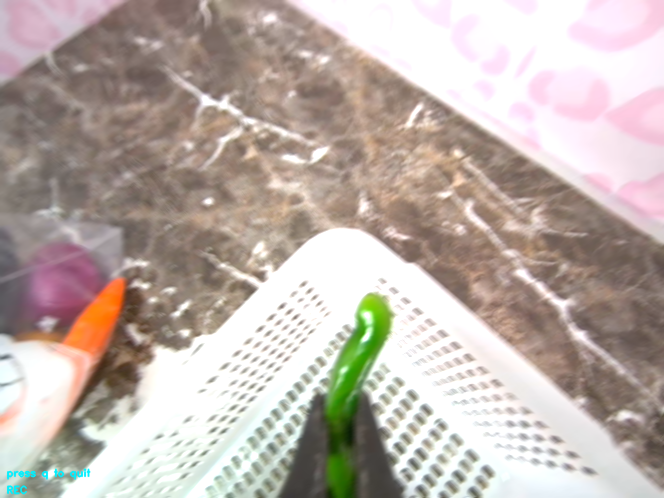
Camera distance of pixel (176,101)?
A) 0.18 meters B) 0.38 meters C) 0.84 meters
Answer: B) 0.38 meters
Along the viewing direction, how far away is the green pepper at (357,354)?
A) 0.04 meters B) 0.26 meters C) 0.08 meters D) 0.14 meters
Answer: C) 0.08 meters
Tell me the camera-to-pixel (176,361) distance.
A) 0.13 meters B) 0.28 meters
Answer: B) 0.28 meters
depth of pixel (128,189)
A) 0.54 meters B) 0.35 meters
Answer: B) 0.35 meters
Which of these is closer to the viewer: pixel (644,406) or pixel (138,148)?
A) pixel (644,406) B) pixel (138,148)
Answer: A) pixel (644,406)
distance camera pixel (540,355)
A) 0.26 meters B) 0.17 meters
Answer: A) 0.26 meters
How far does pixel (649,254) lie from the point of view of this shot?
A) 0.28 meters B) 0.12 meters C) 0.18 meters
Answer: A) 0.28 meters
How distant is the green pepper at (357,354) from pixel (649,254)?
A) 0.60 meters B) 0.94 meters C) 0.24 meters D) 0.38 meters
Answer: D) 0.38 meters
